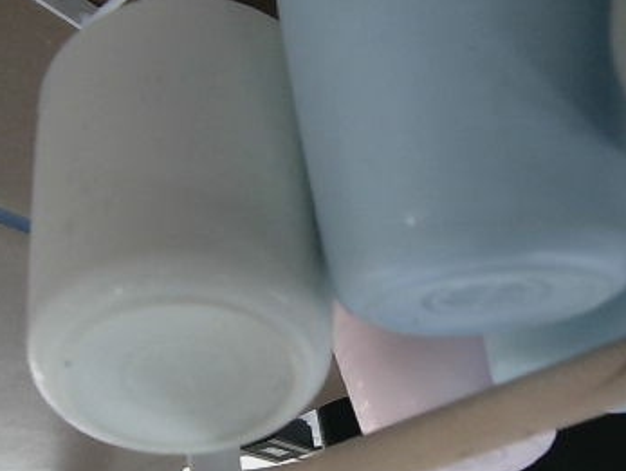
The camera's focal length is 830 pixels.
0.13 metres — is the point at (x=599, y=331) closer than that to the camera? Write 1 for yes and 0 for no. 0
How much distance separates the camera from the white cup located at (x=179, y=258)? Roughly is fine. approx. 0.14 metres
For the log: distance between the white cup located at (x=179, y=258) and the point at (x=599, y=331)? Roughly is fine. approx. 0.10 metres
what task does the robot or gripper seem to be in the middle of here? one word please unclear
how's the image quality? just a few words dim and a bit blurry
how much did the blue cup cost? there's no way to tell its price from this photo.
Judging from the image, how far is the point at (x=220, y=302) from the point at (x=276, y=179)? Roughly is fine. approx. 0.03 metres
